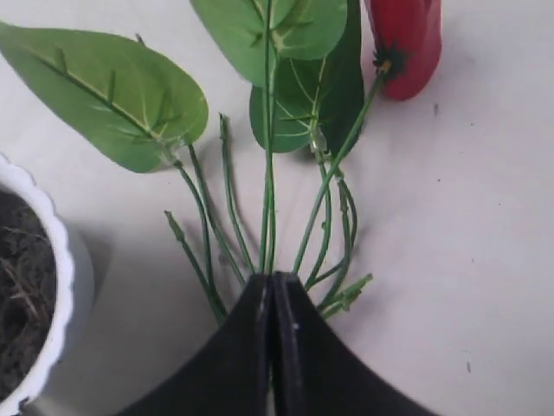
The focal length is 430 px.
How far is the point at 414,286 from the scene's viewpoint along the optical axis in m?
0.245

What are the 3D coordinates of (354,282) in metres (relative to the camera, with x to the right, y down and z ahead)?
(0.045, 0.054, 0.246)

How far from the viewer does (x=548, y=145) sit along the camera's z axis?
0.861 feet

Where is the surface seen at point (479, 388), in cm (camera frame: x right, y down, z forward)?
(11.1, 10.9, 23.5)

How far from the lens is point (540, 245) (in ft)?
0.821

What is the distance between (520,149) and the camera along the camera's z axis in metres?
0.262

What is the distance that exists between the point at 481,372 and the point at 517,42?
0.666 feet

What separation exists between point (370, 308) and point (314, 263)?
4.0 cm

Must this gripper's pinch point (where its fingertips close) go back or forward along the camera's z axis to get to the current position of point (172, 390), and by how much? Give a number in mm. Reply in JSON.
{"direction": "back", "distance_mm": 55}

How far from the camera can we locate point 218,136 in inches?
10.37

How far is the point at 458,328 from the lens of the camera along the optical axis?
0.241 m

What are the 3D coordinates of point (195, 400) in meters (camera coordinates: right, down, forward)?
(-0.012, 0.030, 0.062)

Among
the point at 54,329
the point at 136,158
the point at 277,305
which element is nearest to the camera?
the point at 277,305

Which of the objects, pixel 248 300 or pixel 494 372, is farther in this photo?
pixel 494 372

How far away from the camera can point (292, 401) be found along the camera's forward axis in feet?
0.204

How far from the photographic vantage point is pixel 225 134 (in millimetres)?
263

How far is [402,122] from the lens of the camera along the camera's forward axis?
265mm

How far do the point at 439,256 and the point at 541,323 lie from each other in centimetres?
6.6

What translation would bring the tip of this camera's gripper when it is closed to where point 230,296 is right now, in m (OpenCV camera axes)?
(-0.025, 0.029, 0.123)

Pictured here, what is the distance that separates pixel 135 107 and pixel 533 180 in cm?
23.0

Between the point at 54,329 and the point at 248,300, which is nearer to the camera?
the point at 248,300

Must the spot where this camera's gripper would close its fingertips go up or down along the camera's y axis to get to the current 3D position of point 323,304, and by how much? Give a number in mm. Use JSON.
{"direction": "down", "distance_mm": 33}

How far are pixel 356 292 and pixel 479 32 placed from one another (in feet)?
0.605

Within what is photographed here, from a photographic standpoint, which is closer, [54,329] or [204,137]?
[54,329]

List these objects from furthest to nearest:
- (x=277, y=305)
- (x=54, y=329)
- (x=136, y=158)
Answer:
(x=136, y=158) > (x=54, y=329) > (x=277, y=305)

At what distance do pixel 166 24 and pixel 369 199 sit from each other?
172 millimetres

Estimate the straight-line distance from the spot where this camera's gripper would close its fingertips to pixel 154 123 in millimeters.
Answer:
126
